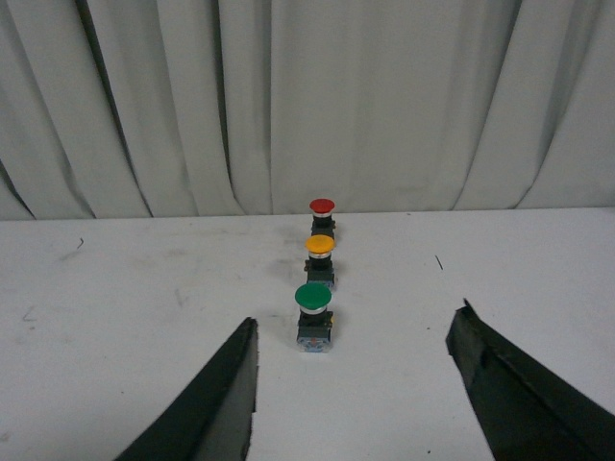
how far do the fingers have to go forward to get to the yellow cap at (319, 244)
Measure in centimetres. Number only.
33.5

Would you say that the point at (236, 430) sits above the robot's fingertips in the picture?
no

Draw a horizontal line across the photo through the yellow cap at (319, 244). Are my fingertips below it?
yes

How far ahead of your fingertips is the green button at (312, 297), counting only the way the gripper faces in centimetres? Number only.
23.4

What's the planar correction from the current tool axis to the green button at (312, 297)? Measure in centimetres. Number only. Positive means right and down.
[-0.4, 18.3]

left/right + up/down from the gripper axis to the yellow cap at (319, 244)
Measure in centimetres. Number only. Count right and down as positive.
[0.5, 18.1]

